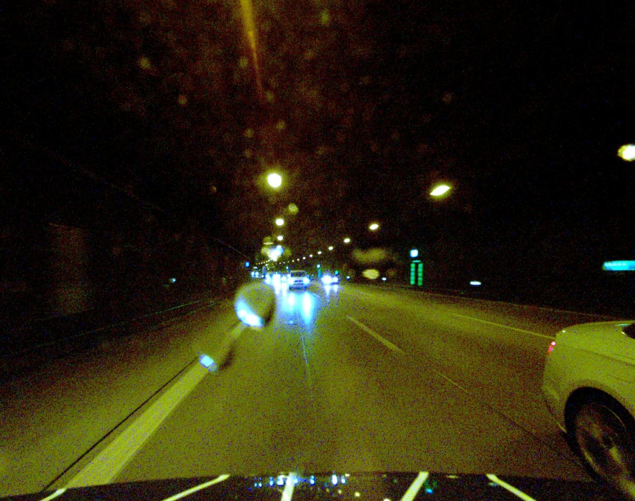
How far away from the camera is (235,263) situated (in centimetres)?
3883

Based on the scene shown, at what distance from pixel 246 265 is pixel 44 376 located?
47765 mm

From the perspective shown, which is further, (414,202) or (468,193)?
(414,202)

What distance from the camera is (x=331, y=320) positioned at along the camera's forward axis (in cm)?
1339

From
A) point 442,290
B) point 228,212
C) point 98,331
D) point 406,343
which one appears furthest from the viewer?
point 442,290

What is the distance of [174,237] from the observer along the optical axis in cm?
1708

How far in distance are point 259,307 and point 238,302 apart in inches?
160

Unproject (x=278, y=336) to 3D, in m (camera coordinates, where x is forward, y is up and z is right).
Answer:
(10.29, -2.32, -1.06)

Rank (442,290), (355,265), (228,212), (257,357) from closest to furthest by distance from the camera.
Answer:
(257,357), (228,212), (442,290), (355,265)

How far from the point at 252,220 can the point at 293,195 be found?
856 centimetres

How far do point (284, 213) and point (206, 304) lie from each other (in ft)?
22.0

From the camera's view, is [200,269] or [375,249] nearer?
[200,269]

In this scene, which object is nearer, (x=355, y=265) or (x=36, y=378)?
(x=36, y=378)

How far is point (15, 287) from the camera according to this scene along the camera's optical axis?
7013mm

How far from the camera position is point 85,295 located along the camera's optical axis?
953 cm

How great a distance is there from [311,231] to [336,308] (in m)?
15.1

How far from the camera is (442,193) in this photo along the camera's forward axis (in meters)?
16.0

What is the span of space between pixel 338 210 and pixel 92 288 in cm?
1368

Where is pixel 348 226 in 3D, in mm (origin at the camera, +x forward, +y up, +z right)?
(28651, 1737, 2213)

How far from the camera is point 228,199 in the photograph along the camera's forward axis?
17825 millimetres

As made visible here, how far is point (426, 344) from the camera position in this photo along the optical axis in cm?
865

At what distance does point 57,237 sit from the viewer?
27.5 ft

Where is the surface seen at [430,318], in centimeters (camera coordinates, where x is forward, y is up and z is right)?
(1315, -229, 379)
